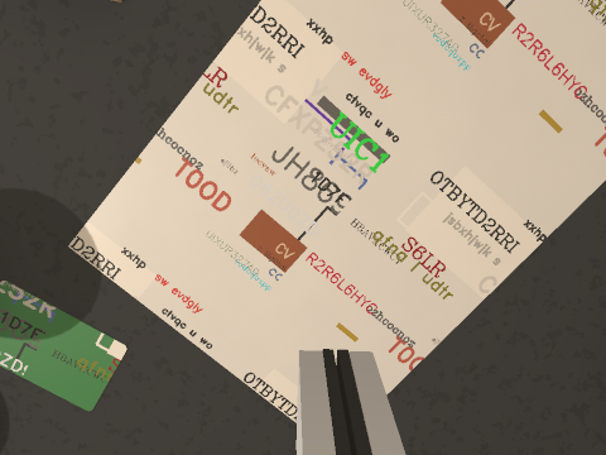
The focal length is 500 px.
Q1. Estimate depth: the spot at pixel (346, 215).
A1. ~29.4 cm.

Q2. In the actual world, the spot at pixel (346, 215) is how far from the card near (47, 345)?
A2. ~20.2 cm.

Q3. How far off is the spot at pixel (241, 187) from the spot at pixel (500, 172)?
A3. ~14.8 cm.

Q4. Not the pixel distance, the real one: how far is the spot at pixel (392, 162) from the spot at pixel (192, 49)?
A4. ~12.6 cm.

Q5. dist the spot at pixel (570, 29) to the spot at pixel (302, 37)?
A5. ~14.3 cm.

